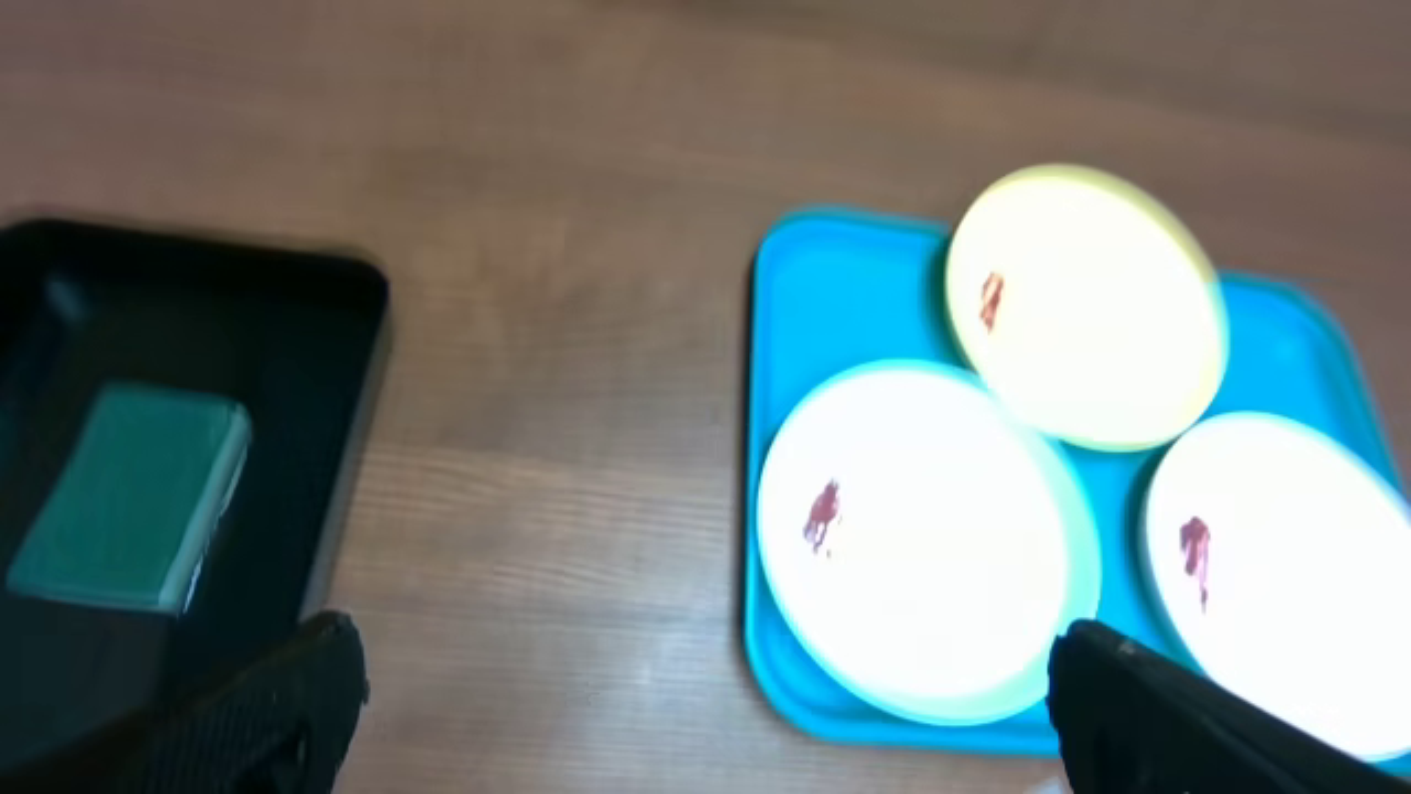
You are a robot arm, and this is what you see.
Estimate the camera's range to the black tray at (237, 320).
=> Around 37.5 cm.
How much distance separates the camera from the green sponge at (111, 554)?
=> Around 29.4 cm.
